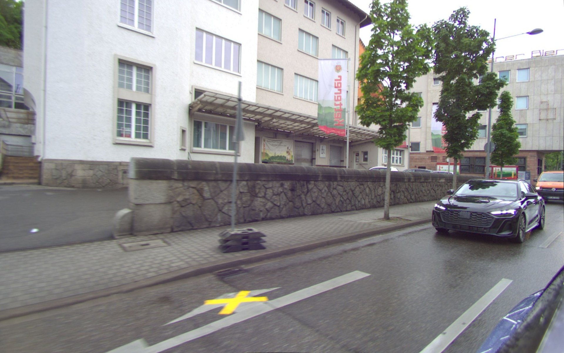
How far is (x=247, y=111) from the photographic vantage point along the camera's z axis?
19.1 meters

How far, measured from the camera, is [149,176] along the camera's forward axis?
6257 millimetres

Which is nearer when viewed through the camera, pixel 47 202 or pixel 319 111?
pixel 47 202

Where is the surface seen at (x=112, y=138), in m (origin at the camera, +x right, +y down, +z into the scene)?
(-7.92, -1.61, 13.91)

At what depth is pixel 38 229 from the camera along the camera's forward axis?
240 inches

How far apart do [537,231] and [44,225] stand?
484 inches

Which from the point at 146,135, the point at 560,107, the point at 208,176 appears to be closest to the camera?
the point at 208,176

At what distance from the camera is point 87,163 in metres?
13.2

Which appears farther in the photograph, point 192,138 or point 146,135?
point 192,138

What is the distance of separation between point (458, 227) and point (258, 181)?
510 cm

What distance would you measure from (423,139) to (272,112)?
29714 mm

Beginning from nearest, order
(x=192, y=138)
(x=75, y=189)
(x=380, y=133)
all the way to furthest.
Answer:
(x=380, y=133) < (x=75, y=189) < (x=192, y=138)

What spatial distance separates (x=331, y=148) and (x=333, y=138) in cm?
142

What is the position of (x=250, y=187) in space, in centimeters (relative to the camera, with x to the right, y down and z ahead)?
(-77, 39, 802)

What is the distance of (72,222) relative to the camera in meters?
6.74

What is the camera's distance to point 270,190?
841 centimetres

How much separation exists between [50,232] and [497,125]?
2279 centimetres

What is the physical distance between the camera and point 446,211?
719 centimetres

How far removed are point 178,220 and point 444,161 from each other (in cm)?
3744

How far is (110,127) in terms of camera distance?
1381 centimetres

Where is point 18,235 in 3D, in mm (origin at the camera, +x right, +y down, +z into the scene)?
(-5069, 1163, 5687)

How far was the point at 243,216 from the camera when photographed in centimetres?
788
